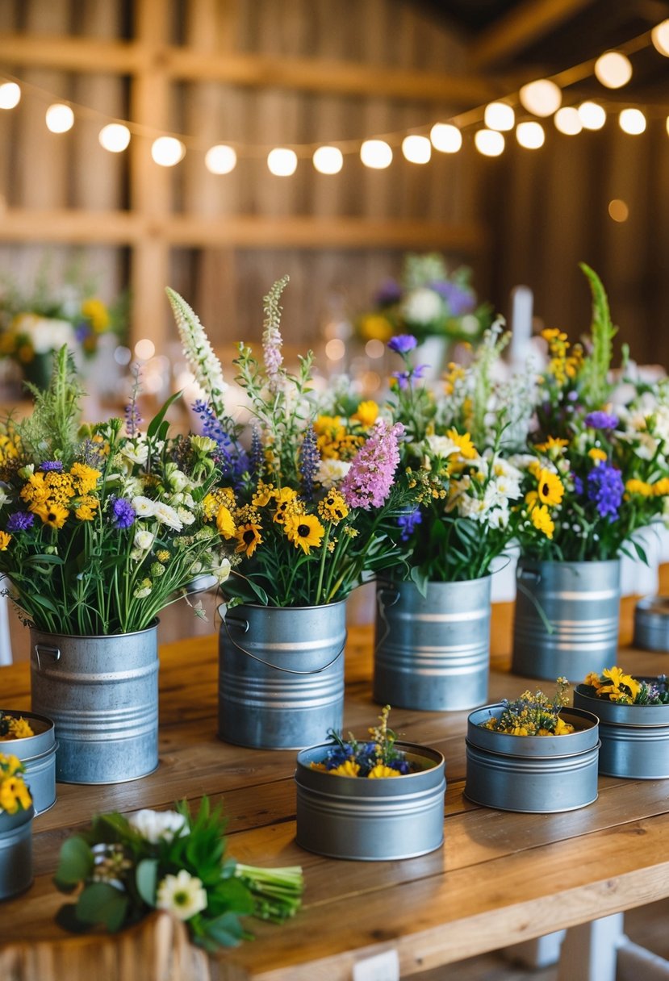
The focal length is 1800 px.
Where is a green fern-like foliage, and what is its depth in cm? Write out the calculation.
Pixel: (600, 344)
Endpoints: (594, 270), (596, 405)
Apparent size = sqrt((596 - 594)^2 + (405 - 270)^2) = 135 px
Actual size ≈ 18.8 cm
Distance = focal length * actual size / apparent size = 1800 * 18.8 / 135 = 250.7 cm
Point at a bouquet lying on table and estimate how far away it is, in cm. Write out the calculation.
Pixel: (169, 876)
Endpoints: (60, 862), (301, 894)
Apparent size = sqrt((301 - 60)^2 + (894 - 862)^2) = 243 px
Actual size ≈ 22.7 cm
Distance = focal length * actual size / apparent size = 1800 * 22.7 / 243 = 168.1 cm
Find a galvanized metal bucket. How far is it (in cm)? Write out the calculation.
Pixel: (99, 703)
Endpoints: (81, 636), (119, 782)
Apparent size = sqrt((119 - 81)^2 + (782 - 636)^2) = 151 px
Actual size ≈ 16.8 cm
Distance = focal length * actual size / apparent size = 1800 * 16.8 / 151 = 200.3 cm
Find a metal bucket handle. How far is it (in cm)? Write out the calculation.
Pixel: (269, 663)
Endpoints: (226, 632), (331, 666)
Apparent size = sqrt((331 - 226)^2 + (666 - 632)^2) = 110 px
Actual size ≈ 13.0 cm
Distance = focal length * actual size / apparent size = 1800 * 13.0 / 110 = 212.7 cm
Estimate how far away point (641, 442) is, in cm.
245.6
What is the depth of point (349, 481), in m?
2.07
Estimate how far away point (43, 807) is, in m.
1.93
